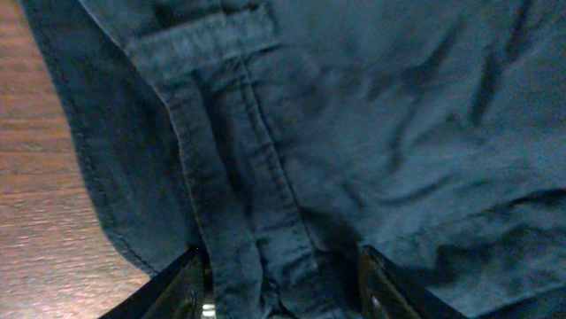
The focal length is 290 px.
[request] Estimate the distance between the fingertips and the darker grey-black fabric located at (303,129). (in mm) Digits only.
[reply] 44
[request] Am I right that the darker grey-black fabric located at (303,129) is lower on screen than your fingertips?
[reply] no
